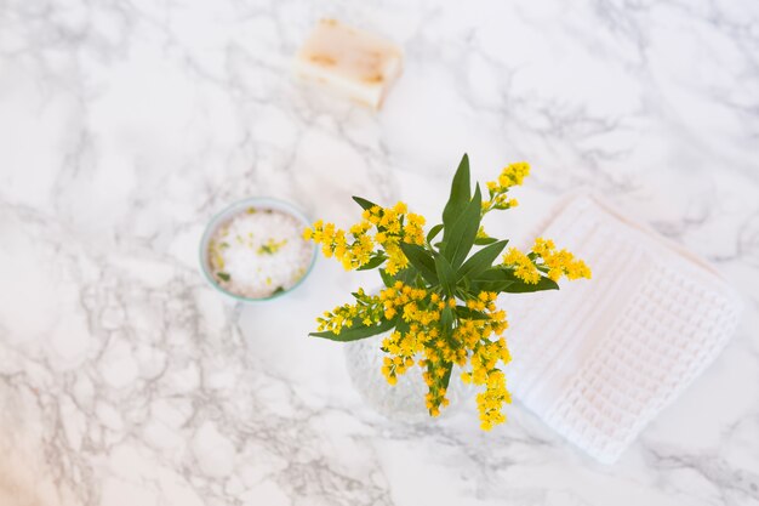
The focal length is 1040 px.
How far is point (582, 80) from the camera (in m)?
0.928
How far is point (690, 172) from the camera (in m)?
0.902
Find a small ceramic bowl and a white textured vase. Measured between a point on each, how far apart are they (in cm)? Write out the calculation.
Small ceramic bowl: pixel (226, 219), depth ~ 87.4 cm
White textured vase: pixel (399, 392), depth ~ 77.7 cm
Difference in the image plane ~ 19.6 cm
Depth difference = 87.4 - 77.7 = 9.7 cm
Straight-line distance = sqrt(difference in the image plane**2 + depth difference**2) = sqrt(19.6**2 + 9.7**2) = 21.9 cm
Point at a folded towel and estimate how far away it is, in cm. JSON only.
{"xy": [615, 329], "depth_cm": 81.2}
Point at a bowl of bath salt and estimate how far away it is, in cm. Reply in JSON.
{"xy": [256, 250], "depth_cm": 86.8}
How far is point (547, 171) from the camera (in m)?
0.905
